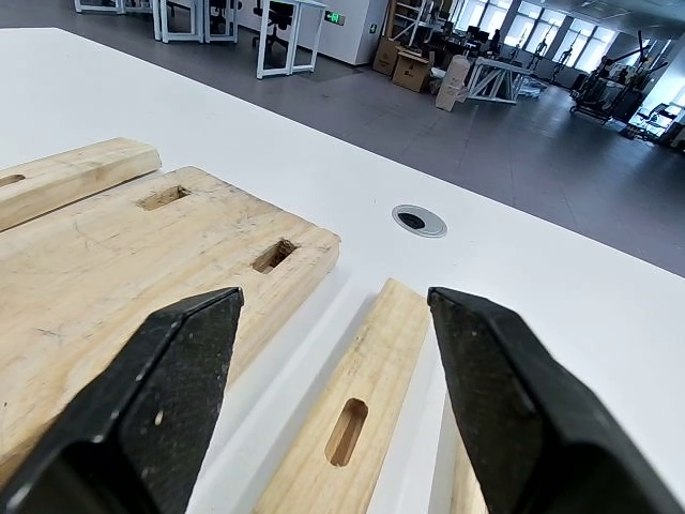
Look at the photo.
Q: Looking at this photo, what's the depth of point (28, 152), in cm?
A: Close to 26.7 cm.
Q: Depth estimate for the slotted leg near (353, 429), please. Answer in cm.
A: That's 14.2 cm.
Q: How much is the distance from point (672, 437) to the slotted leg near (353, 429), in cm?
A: My estimate is 22.1 cm.
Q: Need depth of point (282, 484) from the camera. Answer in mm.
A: About 120 mm from the camera.
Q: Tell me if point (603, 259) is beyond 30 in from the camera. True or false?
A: false
